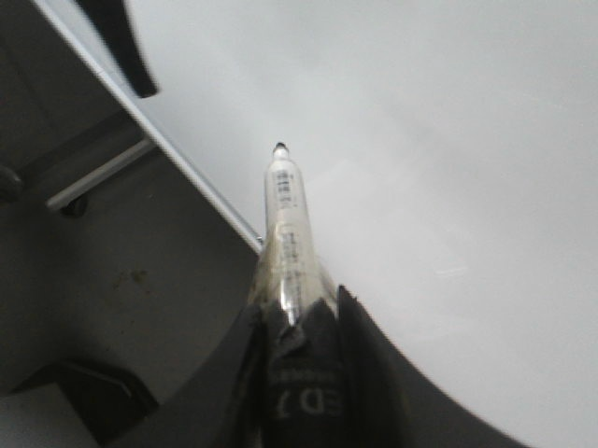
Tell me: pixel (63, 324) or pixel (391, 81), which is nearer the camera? It looks like pixel (391, 81) is nearer.
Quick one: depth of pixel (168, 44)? That's 45.0 cm.
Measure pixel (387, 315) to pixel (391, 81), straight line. They're about 18.2 cm apart.
